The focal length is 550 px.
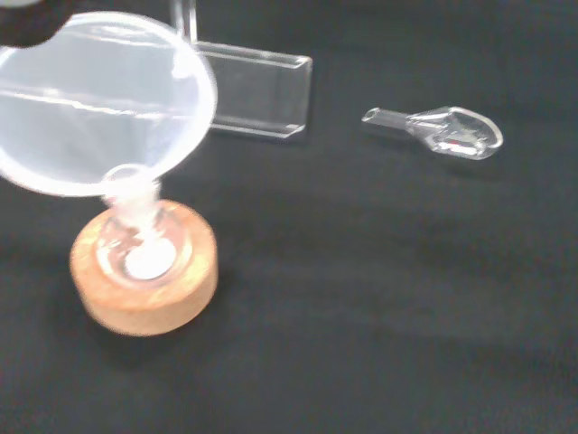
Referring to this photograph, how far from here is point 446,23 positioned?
0.559m

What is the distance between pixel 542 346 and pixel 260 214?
196mm

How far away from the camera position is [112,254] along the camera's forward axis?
0.305 meters

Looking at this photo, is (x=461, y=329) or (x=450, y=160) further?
(x=450, y=160)

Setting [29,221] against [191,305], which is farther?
[29,221]

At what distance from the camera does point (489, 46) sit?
54.1cm

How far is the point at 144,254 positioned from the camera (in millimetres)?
303

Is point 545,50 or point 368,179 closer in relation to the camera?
point 368,179

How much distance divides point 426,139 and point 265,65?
0.510ft

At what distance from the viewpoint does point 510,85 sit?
50.4 cm

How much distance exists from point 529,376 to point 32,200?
1.083 ft

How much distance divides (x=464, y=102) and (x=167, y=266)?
307 millimetres

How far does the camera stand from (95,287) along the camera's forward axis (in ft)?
0.984

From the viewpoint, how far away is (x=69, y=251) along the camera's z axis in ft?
1.135

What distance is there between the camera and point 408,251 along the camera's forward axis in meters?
0.373

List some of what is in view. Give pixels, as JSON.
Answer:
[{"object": "funnel", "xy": [100, 103]}]

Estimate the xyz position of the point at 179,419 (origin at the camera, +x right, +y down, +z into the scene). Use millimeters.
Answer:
(-58, 105, 289)

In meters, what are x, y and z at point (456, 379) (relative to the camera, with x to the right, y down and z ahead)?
(0.095, 0.093, 0.319)
